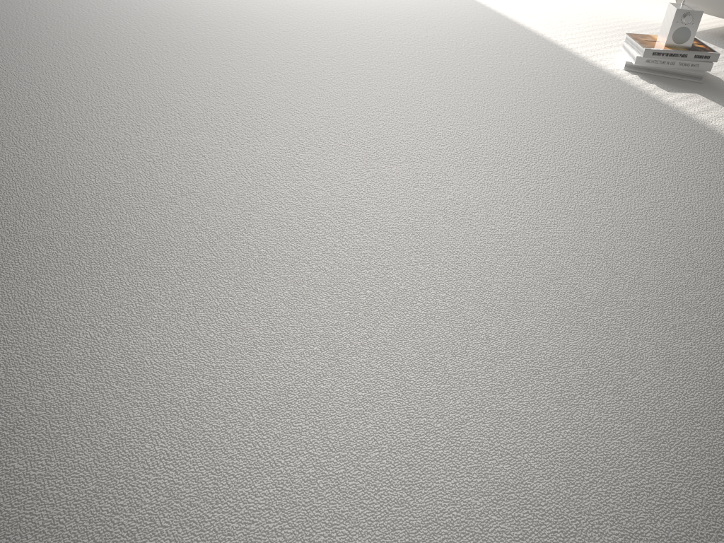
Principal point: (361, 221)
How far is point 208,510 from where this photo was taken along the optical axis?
0.74 meters

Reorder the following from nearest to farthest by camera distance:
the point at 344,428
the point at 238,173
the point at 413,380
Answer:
the point at 344,428 → the point at 413,380 → the point at 238,173

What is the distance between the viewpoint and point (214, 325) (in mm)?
1003

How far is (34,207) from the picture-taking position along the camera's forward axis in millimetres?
1256

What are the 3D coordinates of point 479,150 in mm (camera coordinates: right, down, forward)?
(301, -182, 1608)

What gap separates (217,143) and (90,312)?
2.09 ft

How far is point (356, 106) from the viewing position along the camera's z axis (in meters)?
1.80

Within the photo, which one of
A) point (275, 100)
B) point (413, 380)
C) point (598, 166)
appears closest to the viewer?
point (413, 380)

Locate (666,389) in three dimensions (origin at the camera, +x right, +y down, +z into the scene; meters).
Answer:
(0.46, 0.26, 0.95)

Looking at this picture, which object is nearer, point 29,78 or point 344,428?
point 344,428

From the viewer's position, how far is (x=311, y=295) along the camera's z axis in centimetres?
108

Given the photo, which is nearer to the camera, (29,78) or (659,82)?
(29,78)

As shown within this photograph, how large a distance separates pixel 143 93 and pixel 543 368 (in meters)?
1.35

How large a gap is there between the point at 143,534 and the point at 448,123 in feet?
4.28

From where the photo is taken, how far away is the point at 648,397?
934mm

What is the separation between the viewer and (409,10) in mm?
2751

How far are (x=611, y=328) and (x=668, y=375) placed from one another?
12 centimetres

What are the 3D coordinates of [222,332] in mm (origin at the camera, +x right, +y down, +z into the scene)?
(-221, 176, 990)

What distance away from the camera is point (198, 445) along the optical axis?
0.81 m

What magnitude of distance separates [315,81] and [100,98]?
0.63 metres

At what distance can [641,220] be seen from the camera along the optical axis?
1.37 m

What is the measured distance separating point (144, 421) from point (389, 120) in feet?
3.65

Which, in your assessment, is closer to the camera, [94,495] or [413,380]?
[94,495]
